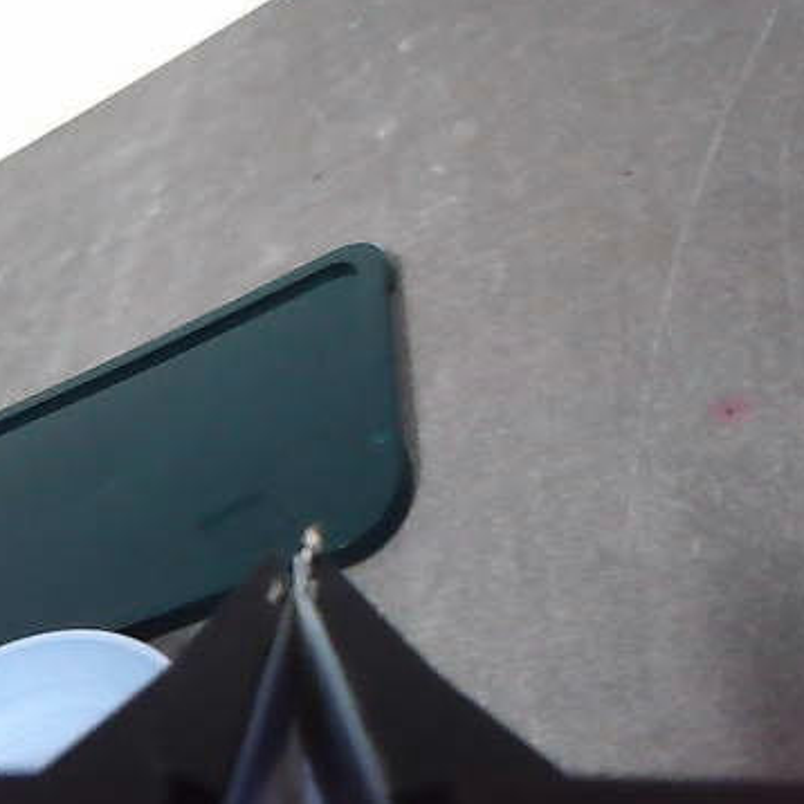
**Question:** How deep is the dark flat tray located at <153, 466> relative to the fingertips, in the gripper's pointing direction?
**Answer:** About 25.0 cm.

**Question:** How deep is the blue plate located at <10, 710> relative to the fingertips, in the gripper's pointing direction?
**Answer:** About 16.0 cm.

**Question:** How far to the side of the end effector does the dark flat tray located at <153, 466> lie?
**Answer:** 5.5 cm to the left.

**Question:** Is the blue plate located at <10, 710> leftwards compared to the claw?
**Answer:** Yes.

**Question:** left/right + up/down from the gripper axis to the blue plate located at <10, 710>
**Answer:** 9.1 cm to the left / 14.2 cm down.

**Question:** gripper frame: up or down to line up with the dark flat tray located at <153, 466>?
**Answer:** Down.

